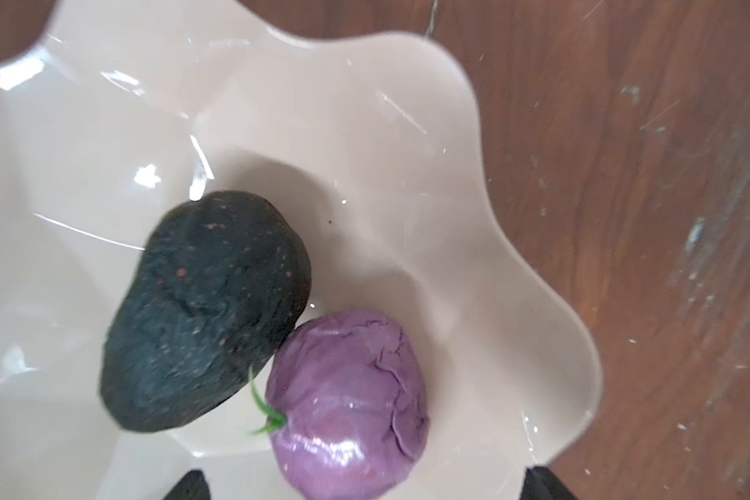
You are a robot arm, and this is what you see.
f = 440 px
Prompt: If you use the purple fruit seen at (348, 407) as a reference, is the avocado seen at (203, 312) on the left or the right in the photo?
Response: Left.

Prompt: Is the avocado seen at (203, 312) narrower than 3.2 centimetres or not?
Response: No.

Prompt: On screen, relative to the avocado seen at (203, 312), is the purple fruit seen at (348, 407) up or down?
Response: Down.

